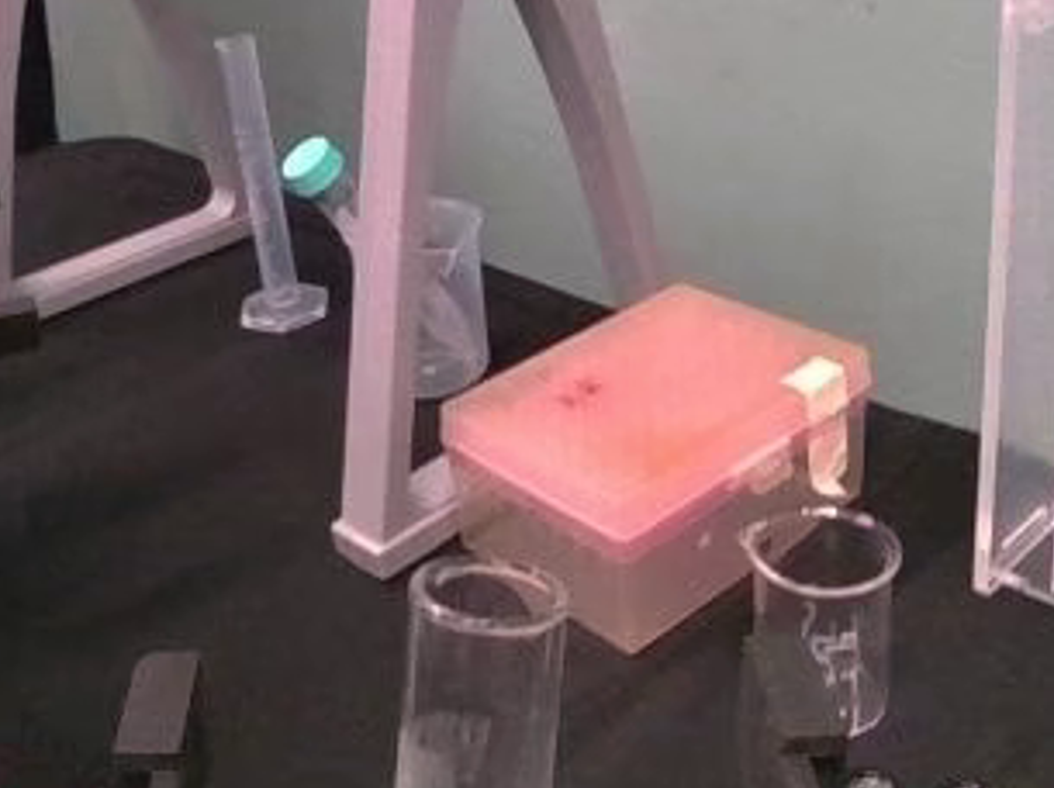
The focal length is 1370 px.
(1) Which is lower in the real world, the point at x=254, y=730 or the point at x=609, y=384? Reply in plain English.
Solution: It's the point at x=254, y=730.
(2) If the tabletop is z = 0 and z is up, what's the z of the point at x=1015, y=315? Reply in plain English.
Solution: It's 9.0 centimetres up.
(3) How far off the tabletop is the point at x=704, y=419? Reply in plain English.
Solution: It's 5.4 centimetres up.
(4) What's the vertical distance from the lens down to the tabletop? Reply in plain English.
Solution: The camera is at 28.5 centimetres.
